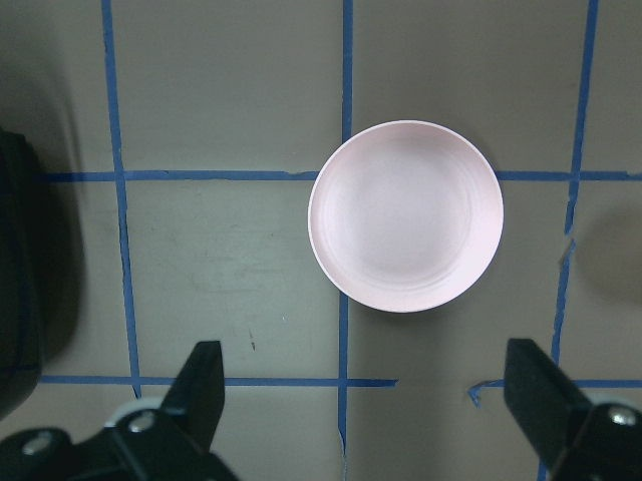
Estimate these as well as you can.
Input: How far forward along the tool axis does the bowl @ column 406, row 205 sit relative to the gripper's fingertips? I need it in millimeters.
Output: about 340 mm
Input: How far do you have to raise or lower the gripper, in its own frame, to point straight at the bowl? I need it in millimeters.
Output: up by 4 mm
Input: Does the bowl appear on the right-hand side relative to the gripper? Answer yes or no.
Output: yes
